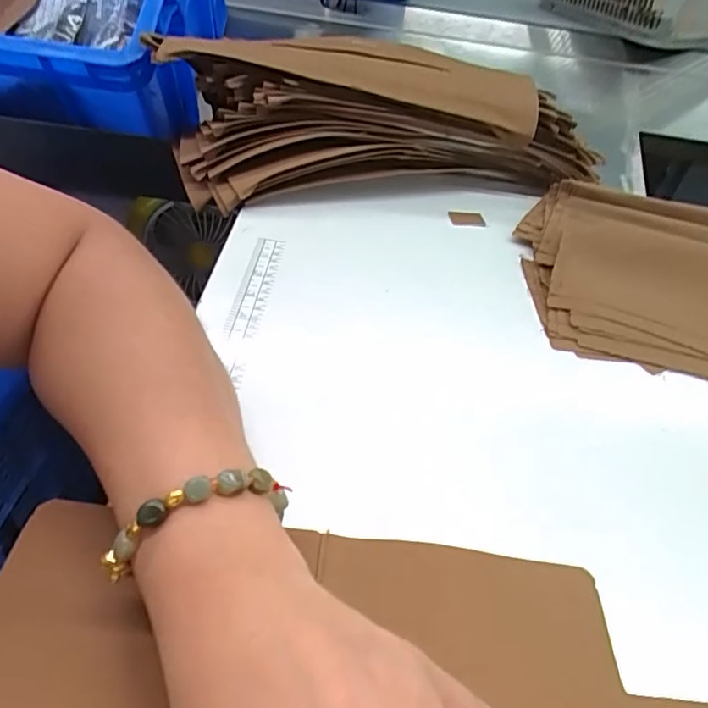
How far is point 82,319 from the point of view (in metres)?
0.251

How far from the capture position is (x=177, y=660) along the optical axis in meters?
0.179

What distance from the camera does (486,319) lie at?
49.9 cm

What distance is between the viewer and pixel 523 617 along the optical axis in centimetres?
24.5

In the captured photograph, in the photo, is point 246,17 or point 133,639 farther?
point 246,17

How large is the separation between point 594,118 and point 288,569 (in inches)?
34.74

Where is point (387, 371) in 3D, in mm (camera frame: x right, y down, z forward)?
(35, 18, 555)

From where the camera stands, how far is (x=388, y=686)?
17.2 cm

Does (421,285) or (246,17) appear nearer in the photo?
(421,285)

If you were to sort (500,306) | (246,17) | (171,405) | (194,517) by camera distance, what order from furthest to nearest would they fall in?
(246,17)
(500,306)
(171,405)
(194,517)

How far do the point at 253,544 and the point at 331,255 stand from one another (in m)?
0.331

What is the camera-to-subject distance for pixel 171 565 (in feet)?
0.633

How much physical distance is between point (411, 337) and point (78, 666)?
1.271 ft

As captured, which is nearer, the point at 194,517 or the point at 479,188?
the point at 194,517

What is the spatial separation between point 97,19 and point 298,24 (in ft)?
1.136

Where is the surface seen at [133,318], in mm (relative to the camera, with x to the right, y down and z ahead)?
(-105, -17, 255)

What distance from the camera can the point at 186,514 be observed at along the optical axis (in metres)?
0.201

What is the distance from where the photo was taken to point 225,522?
20.2 centimetres

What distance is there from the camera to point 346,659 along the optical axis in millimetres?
178

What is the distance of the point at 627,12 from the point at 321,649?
37.67 inches

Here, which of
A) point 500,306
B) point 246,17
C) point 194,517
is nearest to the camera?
point 194,517

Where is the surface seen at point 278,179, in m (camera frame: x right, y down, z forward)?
(-0.066, -0.152, 0.470)

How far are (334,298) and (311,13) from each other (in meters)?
0.525
